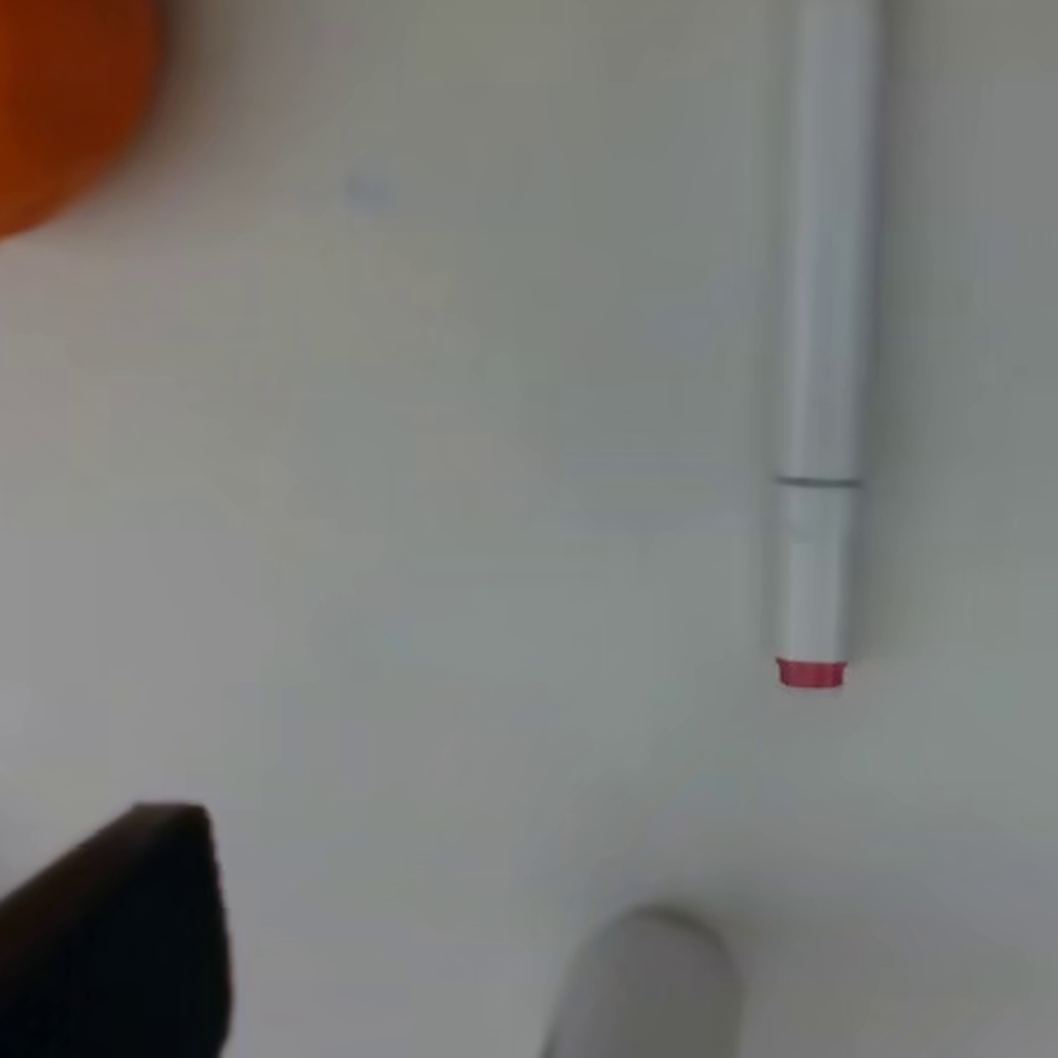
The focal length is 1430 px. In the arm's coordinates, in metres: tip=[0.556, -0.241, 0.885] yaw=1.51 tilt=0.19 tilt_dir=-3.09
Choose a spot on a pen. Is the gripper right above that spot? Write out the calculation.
Pen: at (826, 310)
Where the gripper would land: (721, 493)
Error right in the picture ≈ 0.018 m
Error up in the picture ≈ 0.034 m
Picture right, in the arm's axes = (cos(yaw), sin(yaw)) = (cos(1.51), sin(1.51)) = (0.061, 0.998)
Picture up, in the arm's axes = (-sin(yaw), cos(yaw)) = (-0.998, 0.061)
Move = error right × picture right + error up × picture up = 0.018 × (0.061, 0.998) + 0.034 × (-0.998, 0.061) = (-0.033, 0.020) m
Target = tip + move = (0.556, -0.241) + (-0.033, 0.020) = (0.523, -0.221) m
Distance to move = √((-0.033)² + 0.020²) = 0.039 m
Lined up (within 0.02 m)? 0.039 ≥ 0.02, so no
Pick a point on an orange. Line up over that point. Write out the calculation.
Orange: at (31, 73)
Where the gripper would land: (721, 493)
Error right in the picture ≈ -0.100 m
Error up in the picture ≈ 0.069 m
Picture right, in the arm's axes = (cos(yaw), sin(yaw)) = (cos(1.51), sin(1.51)) = (0.061, 0.998)
Picture up, in the arm's axes = (-sin(yaw), cos(yaw)) = (-0.998, 0.061)
Move = error right × picture right + error up × picture up = -0.100 × (0.061, 0.998) + 0.069 × (-0.998, 0.061) = (-0.075, -0.096) m
Target = tip + move = (0.556, -0.241) + (-0.075, -0.096) = (0.481, -0.337) m
Distance to move = √((-0.075)² + (-0.096)²) = 0.122 m
Lined up before the move (within 0.02 m)? 0.122 ≥ 0.02, so no
